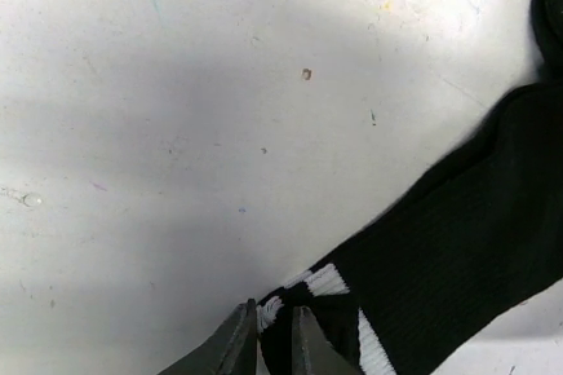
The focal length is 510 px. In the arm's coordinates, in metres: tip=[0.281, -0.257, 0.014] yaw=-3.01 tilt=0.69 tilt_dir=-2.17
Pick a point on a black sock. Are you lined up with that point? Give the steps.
Black sock: pixel (528, 215)
Going straight down, the gripper lands at: (265, 308)
Gap right in the picture ≈ 0.104 m
Gap up in the picture ≈ 0.017 m
Picture right, in the arm's axes = (cos(yaw), sin(yaw)) = (cos(-3.01), sin(-3.01)) = (-0.991, -0.131)
Picture up, in the arm's axes = (-sin(yaw), cos(yaw)) = (0.131, -0.991)
Move = gap right × picture right + gap up × picture up = 0.104 × (-0.991, -0.131) + 0.017 × (0.131, -0.991) = (-0.101, -0.030) m
New position = tip + move = (0.281, -0.257) + (-0.101, -0.030) = (0.180, -0.287) m
Distance to move = √((-0.101)² + (-0.030)²) = 0.105 m
Lined up (within 0.02 m)? 0.105 ≥ 0.02, so no
